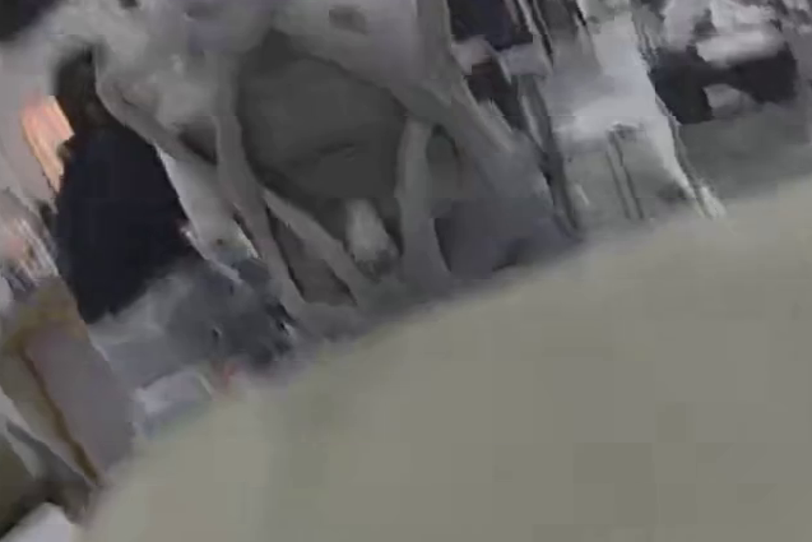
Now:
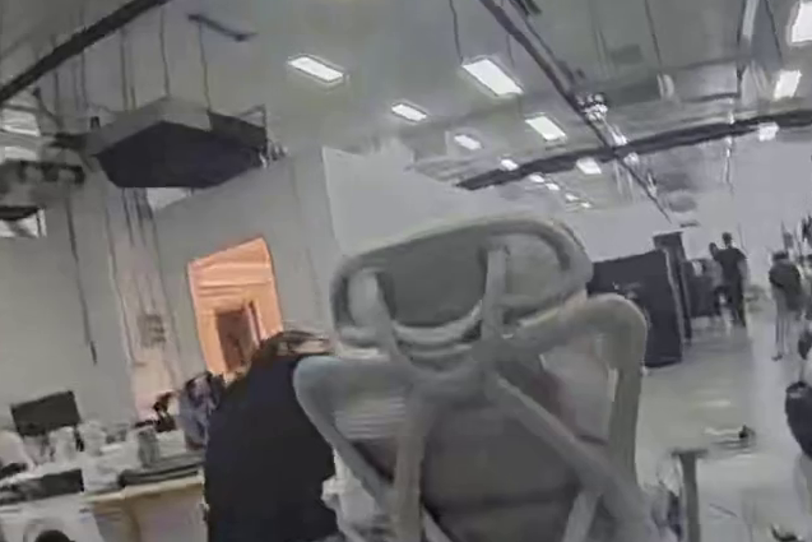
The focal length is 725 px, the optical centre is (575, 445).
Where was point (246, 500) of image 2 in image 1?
[102, 252]
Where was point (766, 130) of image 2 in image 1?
out of view
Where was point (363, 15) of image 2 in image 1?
out of view
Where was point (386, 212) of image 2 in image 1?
out of view
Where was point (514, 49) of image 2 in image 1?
out of view
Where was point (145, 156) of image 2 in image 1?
out of view
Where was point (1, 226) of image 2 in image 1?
out of view
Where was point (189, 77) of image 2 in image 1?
out of view
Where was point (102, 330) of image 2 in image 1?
out of view
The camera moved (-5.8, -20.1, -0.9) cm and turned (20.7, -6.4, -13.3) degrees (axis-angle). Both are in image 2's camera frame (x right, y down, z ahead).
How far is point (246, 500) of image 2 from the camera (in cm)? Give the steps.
Match in image 1: (102, 252)
Lens distortion: too large to triangulate
Estimated depth ≈ 137.0 cm
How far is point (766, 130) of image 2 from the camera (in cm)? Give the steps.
Match in image 1: out of view, so can't triangulate
Estimated depth ≈ 671.3 cm
